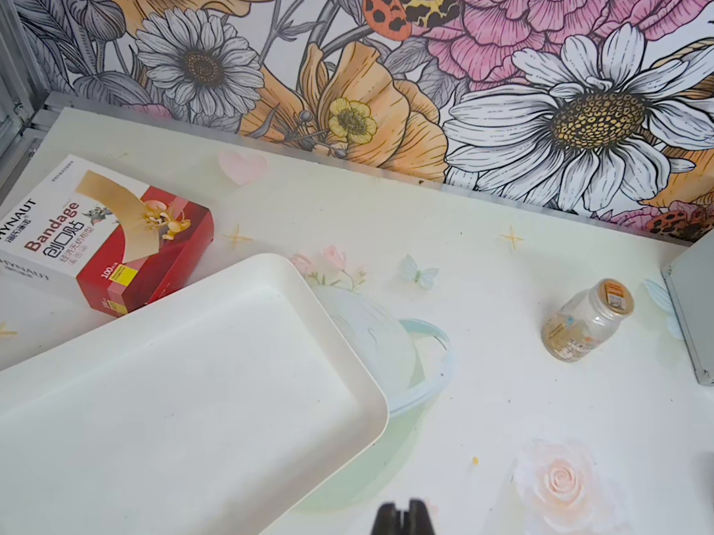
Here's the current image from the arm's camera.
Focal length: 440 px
Check the length of the jar at (x=588, y=318). -> approximately 101 millimeters
how far apart the jar at (x=588, y=318) and the bandage box at (x=102, y=238) -> approximately 442 millimeters
Please report the distance between the lens and the bandage box at (x=102, y=238). -> approximately 364 millimeters
What's the camera's distance to the jar at (x=588, y=318)? -> approximately 438 millimeters
